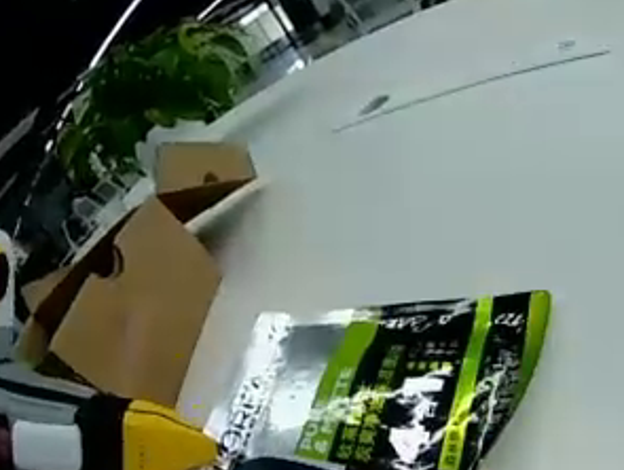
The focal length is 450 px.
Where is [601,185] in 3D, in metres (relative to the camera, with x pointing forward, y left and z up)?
(0.175, -0.132, 0.026)

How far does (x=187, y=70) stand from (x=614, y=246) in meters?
0.698

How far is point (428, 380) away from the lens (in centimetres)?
14.9

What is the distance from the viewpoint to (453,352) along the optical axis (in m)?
0.151

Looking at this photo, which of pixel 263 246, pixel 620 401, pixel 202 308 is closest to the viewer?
pixel 620 401

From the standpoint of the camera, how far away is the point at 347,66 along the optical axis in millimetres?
802

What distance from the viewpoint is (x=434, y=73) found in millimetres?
460

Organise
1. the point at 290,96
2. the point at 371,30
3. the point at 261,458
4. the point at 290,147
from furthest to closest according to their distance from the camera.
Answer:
1. the point at 371,30
2. the point at 290,96
3. the point at 290,147
4. the point at 261,458

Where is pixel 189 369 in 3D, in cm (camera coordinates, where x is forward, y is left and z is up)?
(29.0, 8.8, -8.7)

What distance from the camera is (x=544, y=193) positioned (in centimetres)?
19.6

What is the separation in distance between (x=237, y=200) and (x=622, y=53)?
41.4 cm

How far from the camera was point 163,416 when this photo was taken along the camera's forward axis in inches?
7.13

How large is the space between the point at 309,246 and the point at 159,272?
110 millimetres

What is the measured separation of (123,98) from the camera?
2.232 feet

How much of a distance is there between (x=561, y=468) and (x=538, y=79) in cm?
29.7

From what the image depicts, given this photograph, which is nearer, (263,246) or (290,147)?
(263,246)

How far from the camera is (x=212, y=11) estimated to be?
5600 mm

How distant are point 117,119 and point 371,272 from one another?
0.586m

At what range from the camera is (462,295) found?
0.180 metres

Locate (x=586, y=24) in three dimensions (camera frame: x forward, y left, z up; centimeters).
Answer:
(34.9, -25.2, 22.2)

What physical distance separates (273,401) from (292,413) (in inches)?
0.62

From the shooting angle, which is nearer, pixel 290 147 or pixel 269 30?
pixel 290 147

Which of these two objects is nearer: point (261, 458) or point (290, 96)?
point (261, 458)
